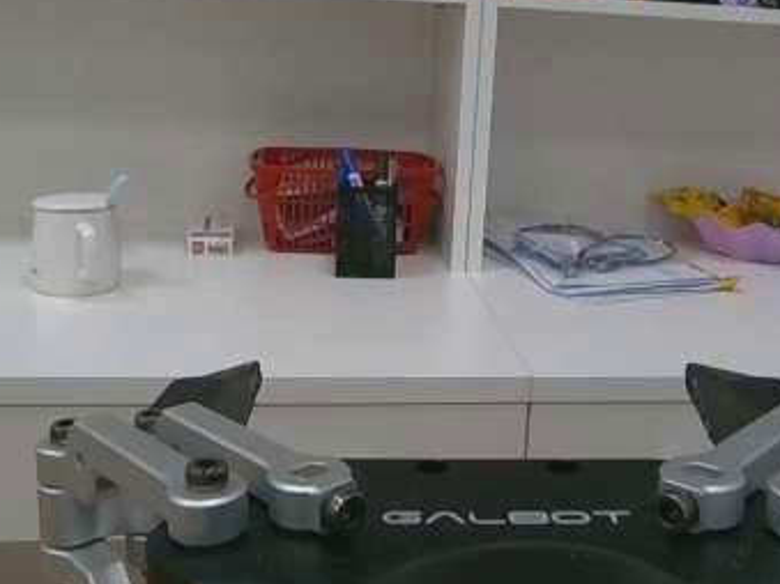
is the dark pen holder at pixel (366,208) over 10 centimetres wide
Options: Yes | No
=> No
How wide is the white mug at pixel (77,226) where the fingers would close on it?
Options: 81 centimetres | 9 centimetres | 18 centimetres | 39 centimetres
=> 9 centimetres
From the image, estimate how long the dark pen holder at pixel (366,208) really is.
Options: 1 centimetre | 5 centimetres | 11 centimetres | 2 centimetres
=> 11 centimetres
